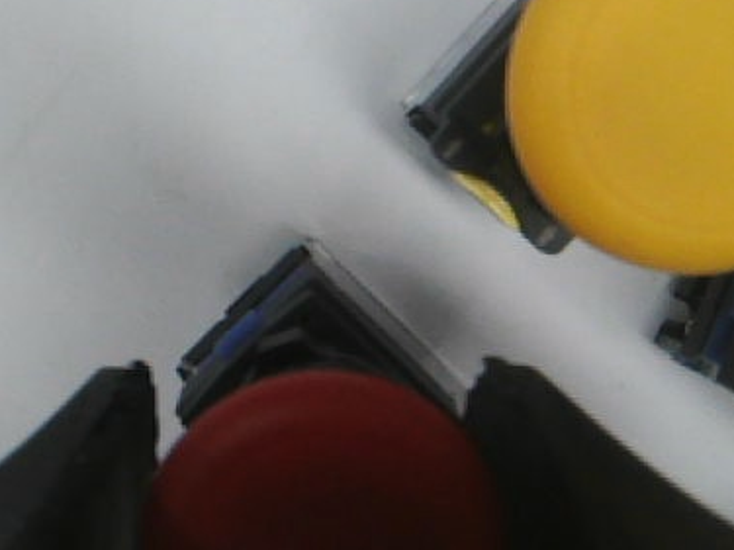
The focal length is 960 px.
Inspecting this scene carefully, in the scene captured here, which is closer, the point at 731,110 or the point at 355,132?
the point at 731,110

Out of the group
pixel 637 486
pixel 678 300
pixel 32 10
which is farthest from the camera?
pixel 678 300

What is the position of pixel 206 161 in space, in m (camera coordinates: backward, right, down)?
(-0.168, -0.028, -0.020)

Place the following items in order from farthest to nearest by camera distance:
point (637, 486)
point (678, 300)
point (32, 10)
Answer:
1. point (678, 300)
2. point (32, 10)
3. point (637, 486)

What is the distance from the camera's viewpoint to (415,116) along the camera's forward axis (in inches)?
6.00

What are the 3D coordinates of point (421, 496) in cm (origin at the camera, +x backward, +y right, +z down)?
(-10.4, 0.6, 2.3)

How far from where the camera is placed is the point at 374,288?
0.175 meters

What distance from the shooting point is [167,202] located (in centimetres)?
16.9

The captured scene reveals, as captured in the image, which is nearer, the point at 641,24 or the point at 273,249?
the point at 641,24

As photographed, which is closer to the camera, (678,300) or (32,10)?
(32,10)

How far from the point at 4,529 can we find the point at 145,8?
107mm

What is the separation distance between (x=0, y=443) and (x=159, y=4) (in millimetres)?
83

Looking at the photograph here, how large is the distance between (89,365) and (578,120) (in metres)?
0.108

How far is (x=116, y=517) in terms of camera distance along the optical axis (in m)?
0.107

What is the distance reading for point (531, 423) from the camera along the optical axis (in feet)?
0.351

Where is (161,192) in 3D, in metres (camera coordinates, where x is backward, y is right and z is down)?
(-0.168, -0.037, -0.015)

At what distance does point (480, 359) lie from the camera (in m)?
0.180

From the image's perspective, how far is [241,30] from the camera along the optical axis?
6.49 inches

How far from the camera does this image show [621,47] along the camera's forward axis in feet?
0.315

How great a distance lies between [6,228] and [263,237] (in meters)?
0.045

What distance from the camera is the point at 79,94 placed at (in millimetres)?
164

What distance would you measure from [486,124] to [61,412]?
66 millimetres

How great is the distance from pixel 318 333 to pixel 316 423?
1.95 inches
